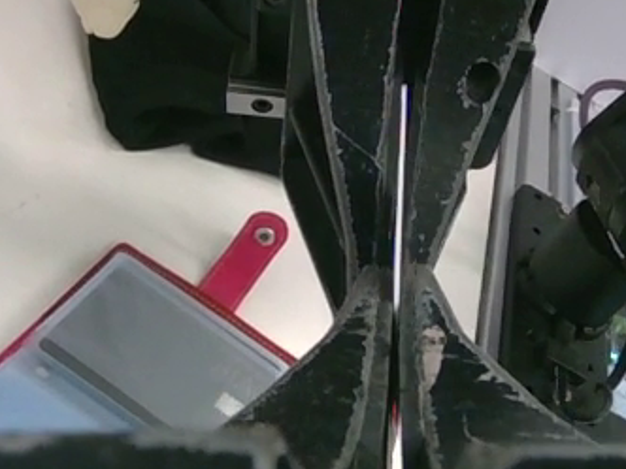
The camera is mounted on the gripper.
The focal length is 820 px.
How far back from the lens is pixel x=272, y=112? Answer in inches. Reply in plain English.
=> The camera is separated from pixel x=272, y=112 by 9.1 in.
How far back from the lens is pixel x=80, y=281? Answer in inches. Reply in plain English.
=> The camera is separated from pixel x=80, y=281 by 14.4 in.
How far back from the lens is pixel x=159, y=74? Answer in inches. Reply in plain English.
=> The camera is separated from pixel x=159, y=74 by 17.6 in.
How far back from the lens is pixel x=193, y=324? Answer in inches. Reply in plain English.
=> The camera is separated from pixel x=193, y=324 by 14.3 in.
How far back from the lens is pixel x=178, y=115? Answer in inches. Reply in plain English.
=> The camera is separated from pixel x=178, y=115 by 17.5 in.
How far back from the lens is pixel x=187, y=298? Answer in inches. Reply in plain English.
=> The camera is separated from pixel x=187, y=298 by 14.7 in.
